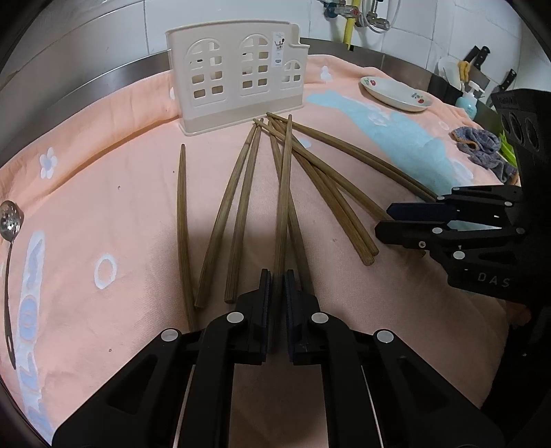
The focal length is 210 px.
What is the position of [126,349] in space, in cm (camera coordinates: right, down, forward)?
(-9.3, 7.8, 8.8)

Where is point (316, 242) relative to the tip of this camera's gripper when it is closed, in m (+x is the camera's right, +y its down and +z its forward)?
(0.027, -0.021, 0.015)

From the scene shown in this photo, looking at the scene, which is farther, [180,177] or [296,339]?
[180,177]

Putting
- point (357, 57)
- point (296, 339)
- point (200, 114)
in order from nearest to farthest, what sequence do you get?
point (296, 339) < point (200, 114) < point (357, 57)

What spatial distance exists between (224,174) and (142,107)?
0.620ft

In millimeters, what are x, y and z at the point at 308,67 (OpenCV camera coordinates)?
(64, -324, 353)

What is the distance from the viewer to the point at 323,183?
0.588ft

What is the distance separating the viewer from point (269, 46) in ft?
0.639

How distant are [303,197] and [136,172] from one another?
18.1 cm

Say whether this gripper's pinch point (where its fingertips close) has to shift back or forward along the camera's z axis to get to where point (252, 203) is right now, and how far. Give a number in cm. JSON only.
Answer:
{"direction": "forward", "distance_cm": 3.6}

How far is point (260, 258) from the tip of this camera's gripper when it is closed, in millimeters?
17

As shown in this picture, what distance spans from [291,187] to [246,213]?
0.047m

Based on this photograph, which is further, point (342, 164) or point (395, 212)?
point (342, 164)

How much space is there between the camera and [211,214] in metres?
0.157

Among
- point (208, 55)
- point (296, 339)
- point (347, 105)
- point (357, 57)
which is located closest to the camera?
point (296, 339)

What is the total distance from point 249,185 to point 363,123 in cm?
22.4

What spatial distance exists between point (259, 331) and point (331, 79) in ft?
1.684

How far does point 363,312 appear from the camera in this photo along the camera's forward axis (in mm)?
114

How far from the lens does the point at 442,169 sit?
0.742ft

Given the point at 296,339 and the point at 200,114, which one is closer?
the point at 296,339

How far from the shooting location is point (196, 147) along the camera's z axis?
21.8cm

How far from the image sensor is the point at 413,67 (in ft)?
1.293

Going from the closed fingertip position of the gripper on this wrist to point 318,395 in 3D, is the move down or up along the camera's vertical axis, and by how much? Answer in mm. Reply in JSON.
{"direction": "down", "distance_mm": 57}

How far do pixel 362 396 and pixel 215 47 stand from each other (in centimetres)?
28.6

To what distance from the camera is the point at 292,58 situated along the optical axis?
0.226 m

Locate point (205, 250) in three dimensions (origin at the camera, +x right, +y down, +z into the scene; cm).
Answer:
(-4.9, 1.9, 13.7)

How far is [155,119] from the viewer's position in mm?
246
